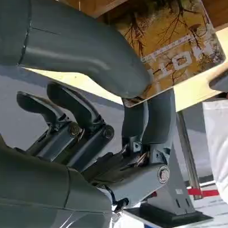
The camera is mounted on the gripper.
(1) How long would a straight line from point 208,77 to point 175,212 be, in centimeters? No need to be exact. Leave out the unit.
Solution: 103
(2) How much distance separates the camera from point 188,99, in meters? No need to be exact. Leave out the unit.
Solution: 0.52
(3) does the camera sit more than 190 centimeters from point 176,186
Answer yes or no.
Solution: no
